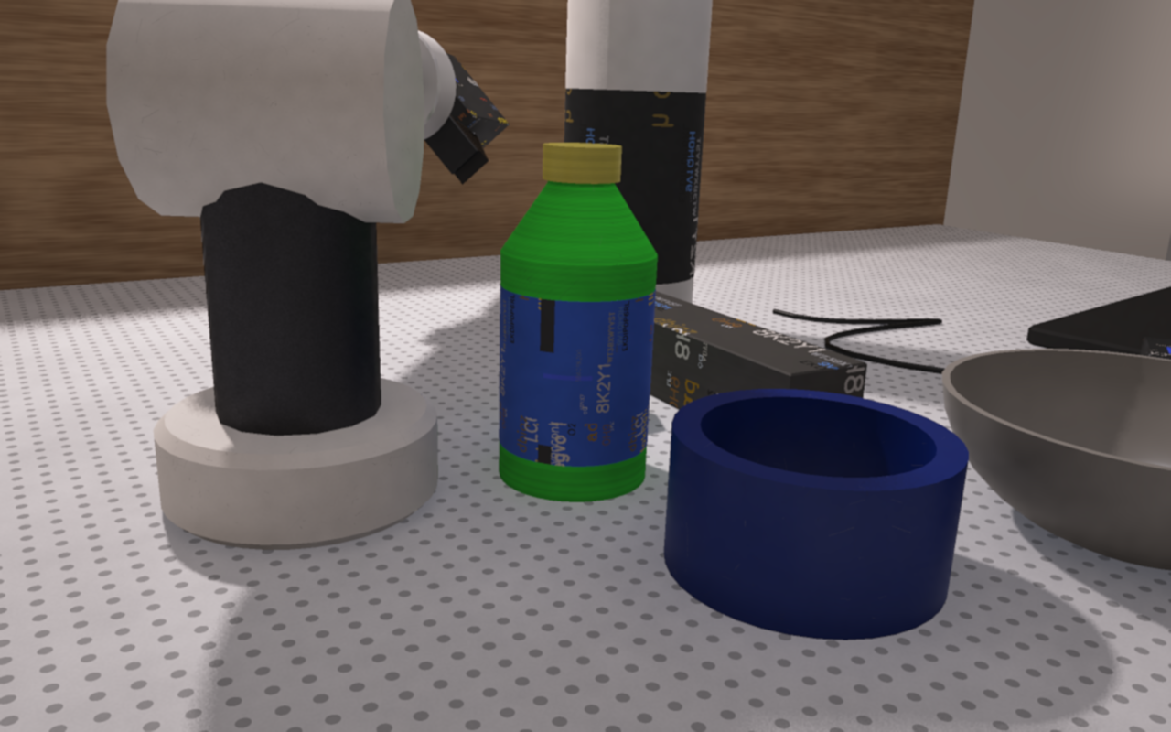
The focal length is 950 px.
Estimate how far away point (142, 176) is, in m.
0.304
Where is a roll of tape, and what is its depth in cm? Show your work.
Location: (813, 524)
Edges: (667, 493), (956, 534)
Size in the image = √((956 − 667)² + (534 − 493)²) = 292 px
Real size ≈ 8.9 cm
Distance = focal length × real size / size in the image = 950 × 8.9 / 292 = 29.0 cm
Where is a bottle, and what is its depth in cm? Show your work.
Location: (576, 334)
Edges: (572, 502), (581, 143)
Size in the image = √((581 − 572)² + (502 − 143)²) = 359 px
Real size ≈ 13.6 cm
Distance = focal length × real size / size in the image = 950 × 13.6 / 359 = 36.0 cm
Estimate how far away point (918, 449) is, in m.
0.322
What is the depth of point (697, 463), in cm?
29.2
